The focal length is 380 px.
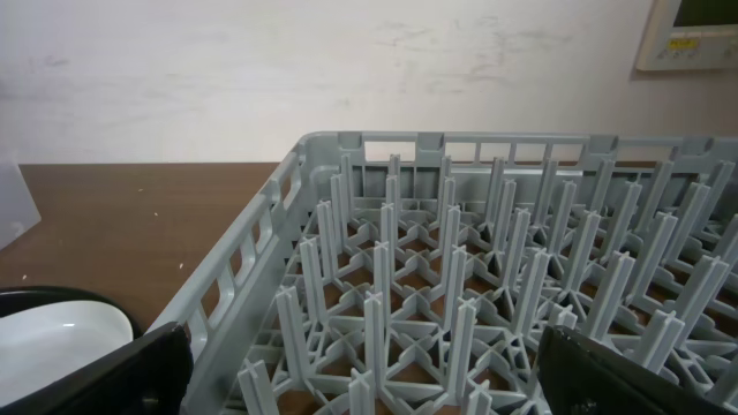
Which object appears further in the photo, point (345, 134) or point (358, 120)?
point (358, 120)

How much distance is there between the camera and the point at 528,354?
27.7 centimetres

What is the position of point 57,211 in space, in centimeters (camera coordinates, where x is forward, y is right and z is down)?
(51.6, -43.0, 0.8)

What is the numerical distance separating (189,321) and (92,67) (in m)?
0.566

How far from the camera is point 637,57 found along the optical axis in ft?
1.733

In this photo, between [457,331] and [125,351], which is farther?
[457,331]

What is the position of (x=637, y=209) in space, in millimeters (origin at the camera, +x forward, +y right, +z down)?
(426, 311, 4)

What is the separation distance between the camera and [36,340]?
1.004ft

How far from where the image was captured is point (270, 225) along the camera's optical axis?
33.0 centimetres

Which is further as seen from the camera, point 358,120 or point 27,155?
point 27,155

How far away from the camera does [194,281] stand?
0.224 meters

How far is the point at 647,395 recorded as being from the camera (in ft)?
0.201

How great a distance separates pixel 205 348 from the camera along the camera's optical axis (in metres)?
0.226

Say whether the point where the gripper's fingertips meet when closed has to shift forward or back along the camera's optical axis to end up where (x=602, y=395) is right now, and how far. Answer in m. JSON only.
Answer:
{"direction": "back", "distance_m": 0.023}

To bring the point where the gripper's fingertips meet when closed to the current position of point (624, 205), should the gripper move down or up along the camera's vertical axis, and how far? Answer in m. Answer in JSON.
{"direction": "up", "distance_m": 0.035}

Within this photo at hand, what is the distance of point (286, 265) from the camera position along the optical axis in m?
0.363

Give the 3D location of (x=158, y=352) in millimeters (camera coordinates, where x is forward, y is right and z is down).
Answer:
(80, -45, 32)

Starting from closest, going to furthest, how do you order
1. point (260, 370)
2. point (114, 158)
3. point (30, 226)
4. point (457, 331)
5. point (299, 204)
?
point (260, 370), point (457, 331), point (299, 204), point (30, 226), point (114, 158)

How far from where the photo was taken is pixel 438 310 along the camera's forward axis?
318mm

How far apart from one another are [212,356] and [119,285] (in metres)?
0.217

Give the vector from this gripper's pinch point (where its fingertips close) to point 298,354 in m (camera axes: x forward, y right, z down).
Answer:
(0.151, -0.044, 0.063)

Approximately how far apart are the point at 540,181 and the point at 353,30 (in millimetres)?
329

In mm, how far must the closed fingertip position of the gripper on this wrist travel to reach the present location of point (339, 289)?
254

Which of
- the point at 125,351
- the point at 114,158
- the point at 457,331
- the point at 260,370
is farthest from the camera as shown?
the point at 114,158

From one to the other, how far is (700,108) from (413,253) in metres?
0.528

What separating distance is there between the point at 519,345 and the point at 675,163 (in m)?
0.322

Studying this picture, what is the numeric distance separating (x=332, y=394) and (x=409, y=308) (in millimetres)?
93
